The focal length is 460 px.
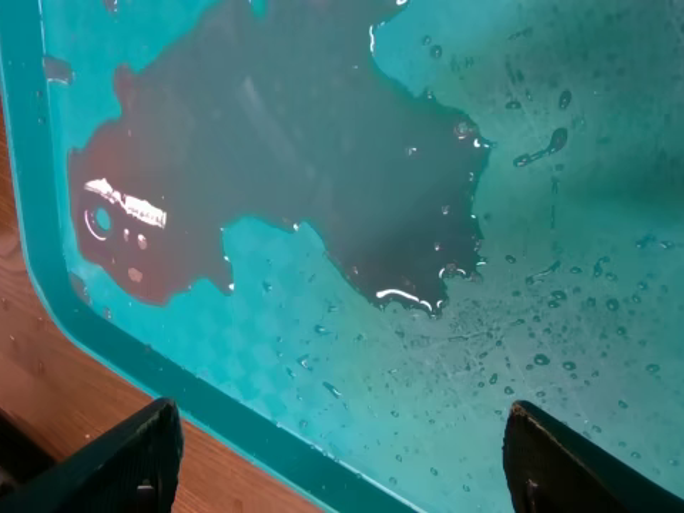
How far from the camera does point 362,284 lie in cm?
17.5

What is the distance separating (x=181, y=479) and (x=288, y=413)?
0.412ft

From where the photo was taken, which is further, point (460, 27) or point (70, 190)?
point (70, 190)

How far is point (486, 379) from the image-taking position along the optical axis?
0.535 feet

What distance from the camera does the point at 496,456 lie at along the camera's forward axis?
171 millimetres

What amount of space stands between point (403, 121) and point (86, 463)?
0.124 metres

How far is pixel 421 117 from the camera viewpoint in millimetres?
145

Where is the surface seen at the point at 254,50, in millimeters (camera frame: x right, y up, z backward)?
(-32, 74, -166)

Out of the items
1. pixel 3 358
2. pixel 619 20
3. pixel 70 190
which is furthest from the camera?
pixel 3 358

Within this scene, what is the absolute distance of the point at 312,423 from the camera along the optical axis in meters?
0.213

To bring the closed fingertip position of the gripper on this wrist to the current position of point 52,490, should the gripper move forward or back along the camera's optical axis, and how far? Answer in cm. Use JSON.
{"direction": "back", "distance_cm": 3.6}

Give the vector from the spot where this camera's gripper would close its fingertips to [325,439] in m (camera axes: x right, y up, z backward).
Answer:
(-0.007, -0.050, -0.118)

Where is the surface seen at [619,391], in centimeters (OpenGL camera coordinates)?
(8.6, -4.2, -14.3)

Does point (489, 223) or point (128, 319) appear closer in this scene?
point (489, 223)

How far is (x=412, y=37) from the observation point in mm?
139

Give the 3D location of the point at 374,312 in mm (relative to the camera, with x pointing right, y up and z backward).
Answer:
(12, -22, -177)

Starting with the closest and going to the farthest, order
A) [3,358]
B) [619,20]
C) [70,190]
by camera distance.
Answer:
[619,20] < [70,190] < [3,358]

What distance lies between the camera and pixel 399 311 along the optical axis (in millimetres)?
172

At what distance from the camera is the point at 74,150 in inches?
9.20

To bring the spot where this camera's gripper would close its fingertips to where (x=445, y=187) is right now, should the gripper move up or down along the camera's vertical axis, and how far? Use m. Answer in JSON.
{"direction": "up", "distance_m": 0.057}

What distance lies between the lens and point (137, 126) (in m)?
0.207

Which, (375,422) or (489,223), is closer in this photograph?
(489,223)

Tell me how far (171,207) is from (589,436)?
0.190 metres

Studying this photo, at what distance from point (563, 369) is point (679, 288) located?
42 millimetres

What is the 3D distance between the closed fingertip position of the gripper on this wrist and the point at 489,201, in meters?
0.084

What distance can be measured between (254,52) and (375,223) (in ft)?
0.249

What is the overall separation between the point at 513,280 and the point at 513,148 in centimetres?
4.1
